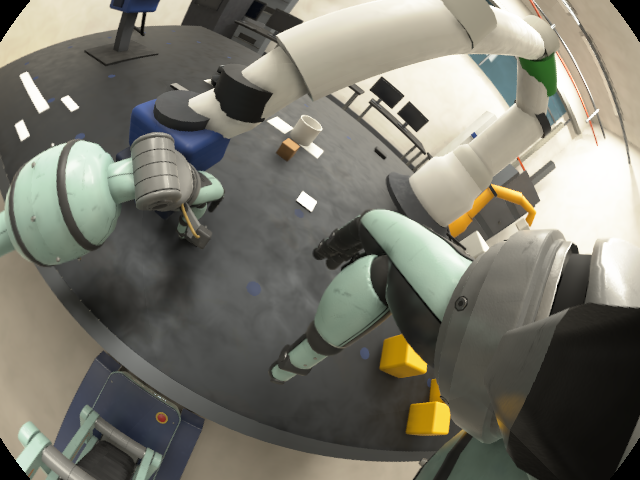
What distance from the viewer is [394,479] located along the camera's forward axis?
36.08 inches

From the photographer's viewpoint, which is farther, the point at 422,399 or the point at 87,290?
the point at 422,399

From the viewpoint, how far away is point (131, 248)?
1.007 ft

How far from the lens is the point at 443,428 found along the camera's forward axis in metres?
0.37

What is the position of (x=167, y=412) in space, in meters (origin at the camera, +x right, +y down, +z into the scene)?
(-0.563, 0.637, 0.527)

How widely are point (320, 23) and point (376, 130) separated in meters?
4.94

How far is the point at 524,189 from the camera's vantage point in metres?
2.46

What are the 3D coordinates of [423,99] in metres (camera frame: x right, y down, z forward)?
(2.185, -2.966, 3.799)

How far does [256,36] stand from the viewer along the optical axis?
10.135ft

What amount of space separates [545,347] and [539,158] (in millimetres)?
6675

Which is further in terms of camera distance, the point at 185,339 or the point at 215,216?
the point at 215,216

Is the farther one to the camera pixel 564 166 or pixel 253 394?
pixel 564 166

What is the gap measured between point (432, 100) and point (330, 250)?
5194mm

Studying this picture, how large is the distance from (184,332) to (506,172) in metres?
4.10

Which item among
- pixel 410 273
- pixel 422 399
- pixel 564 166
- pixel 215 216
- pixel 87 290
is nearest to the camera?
pixel 410 273

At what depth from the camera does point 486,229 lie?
124.41 inches

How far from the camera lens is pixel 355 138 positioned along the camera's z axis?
1.24 m

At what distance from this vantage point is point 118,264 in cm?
27.9

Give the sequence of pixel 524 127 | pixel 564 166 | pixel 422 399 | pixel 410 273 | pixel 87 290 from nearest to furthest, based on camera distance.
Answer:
pixel 410 273, pixel 87 290, pixel 422 399, pixel 524 127, pixel 564 166

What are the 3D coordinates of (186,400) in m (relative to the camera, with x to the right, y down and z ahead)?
(-0.197, 0.237, 0.234)

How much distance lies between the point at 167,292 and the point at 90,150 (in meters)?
0.27

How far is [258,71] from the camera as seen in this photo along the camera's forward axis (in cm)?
26.6

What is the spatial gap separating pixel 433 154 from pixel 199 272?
17.771 feet
